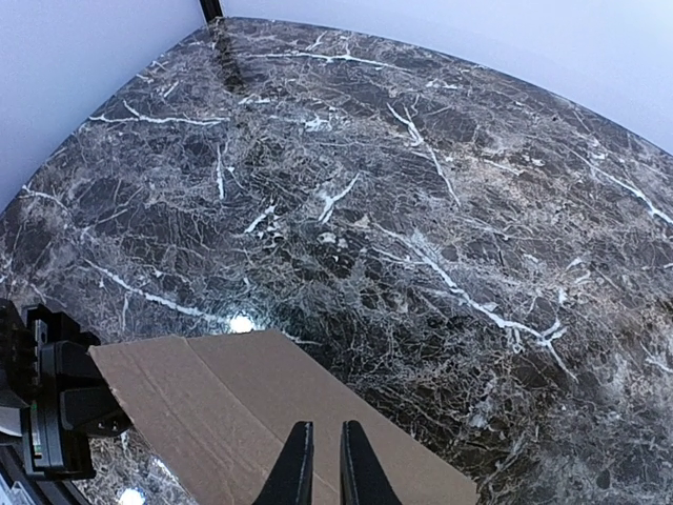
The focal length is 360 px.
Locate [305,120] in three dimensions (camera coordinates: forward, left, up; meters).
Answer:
(0.412, 0.025, 0.159)

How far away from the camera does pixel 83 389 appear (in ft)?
0.481

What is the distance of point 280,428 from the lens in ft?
0.495

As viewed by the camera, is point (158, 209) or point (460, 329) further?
point (158, 209)

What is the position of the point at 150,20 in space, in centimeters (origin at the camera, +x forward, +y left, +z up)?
(55.1, 34.7, 46.0)

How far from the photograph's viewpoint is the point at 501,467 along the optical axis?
216 mm

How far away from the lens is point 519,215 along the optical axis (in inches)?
12.68

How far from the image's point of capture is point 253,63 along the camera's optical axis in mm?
497

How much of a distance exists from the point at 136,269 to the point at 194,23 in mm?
619

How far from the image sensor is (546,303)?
0.905ft

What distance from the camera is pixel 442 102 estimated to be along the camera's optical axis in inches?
16.26

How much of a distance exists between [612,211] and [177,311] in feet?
1.527

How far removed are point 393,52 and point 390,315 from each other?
0.407m

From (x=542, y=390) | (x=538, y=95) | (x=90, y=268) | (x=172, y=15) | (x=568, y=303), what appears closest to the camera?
(x=542, y=390)

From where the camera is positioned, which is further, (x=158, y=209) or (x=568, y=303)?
(x=158, y=209)

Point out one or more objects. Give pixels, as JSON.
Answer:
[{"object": "paper box", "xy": [242, 410]}]

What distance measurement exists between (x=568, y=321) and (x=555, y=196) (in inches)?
5.55

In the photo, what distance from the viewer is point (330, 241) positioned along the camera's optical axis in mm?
325
